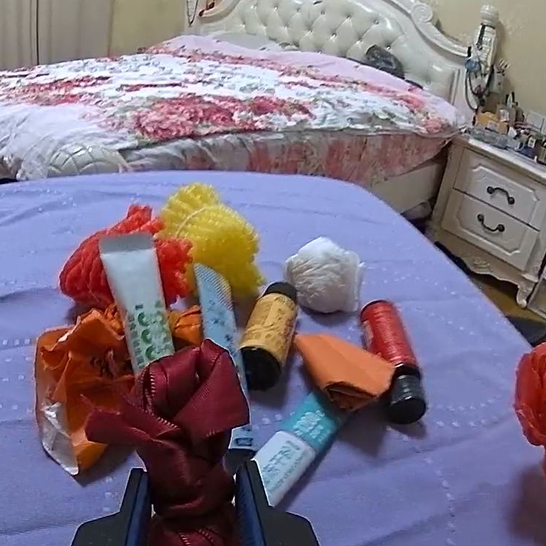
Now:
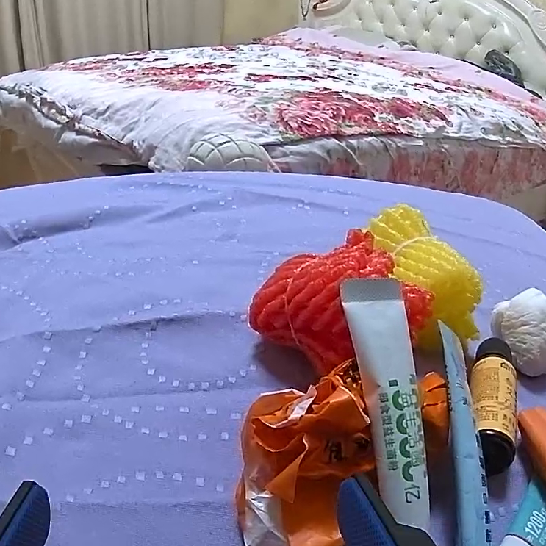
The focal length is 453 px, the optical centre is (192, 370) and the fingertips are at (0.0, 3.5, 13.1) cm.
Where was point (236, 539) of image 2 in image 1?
[38, 444]
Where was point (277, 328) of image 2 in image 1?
[80, 291]
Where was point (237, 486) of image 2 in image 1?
[36, 402]
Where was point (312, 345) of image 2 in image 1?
[104, 298]
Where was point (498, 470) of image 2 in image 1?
[270, 383]
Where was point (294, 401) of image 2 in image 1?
[67, 331]
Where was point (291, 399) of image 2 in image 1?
[66, 330]
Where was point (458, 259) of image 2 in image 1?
[235, 219]
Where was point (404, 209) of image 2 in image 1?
[196, 186]
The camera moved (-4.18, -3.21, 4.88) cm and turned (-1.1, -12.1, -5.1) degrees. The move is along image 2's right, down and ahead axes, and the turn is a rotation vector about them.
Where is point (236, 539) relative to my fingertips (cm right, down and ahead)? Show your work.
Match in image 1: (38, 444)
Lens distortion: small
With the camera's turn undone = (38, 444) rotated by (1.1, 12.1, 5.1) degrees = (134, 423)
Disparity in y = 423 - 539 = -116 px
Pixels from centre = 423 - 370 = 53 px
Depth = (focal length * move down - pixels from centre * move ahead) / disparity = (453 * (-3.21) - 53 * 4.88) / (-116) = (-1454.13 - 258.64) / (-116) = -1712.77 / (-116) = 14.8 cm
Right of the camera ≈ 1.5 cm
Down from the camera ≈ 5.8 cm
Offset = (right, down, depth) - fingertips = (1.5, 5.8, 14.8) - (0.0, 3.5, 13.1) = (1.5, 2.3, 1.7) cm
Between the fingers? no
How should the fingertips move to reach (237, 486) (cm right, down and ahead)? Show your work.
Match in image 1: (36, 402)
Lens distortion: too large to triangulate
Depth by eye ≈ 14.5 cm
Right of the camera = (x - centre x) * depth / focal length = (237 - 192) * 14.5 / 453 = 1.4 cm
Down from the camera = (y - centre y) * depth / focal length = (486 - 370) * 14.5 / 453 = 3.7 cm
Offset = (right, down, depth) - fingertips = (1.4, 3.7, 14.5) - (0.0, 3.5, 13.1) = (1.4, 0.2, 1.4) cm
Between the fingers? maybe
